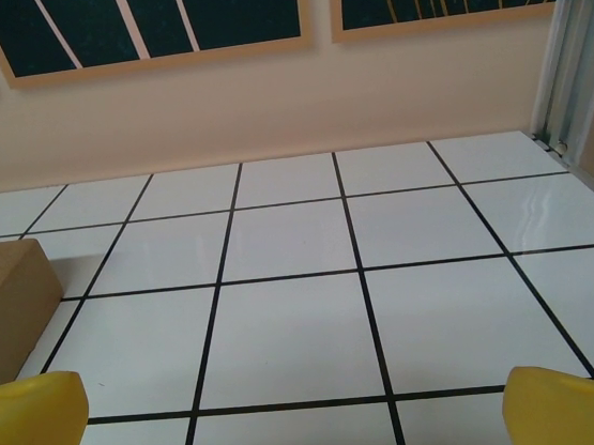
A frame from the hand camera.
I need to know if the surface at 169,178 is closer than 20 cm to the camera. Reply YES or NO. NO.
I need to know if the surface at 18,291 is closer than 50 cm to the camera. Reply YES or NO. YES.
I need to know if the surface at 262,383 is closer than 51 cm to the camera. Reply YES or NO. YES.
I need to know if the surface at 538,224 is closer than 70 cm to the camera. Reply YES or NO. YES.
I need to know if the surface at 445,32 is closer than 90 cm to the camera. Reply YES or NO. YES.
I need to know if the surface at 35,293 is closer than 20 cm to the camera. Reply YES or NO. NO.
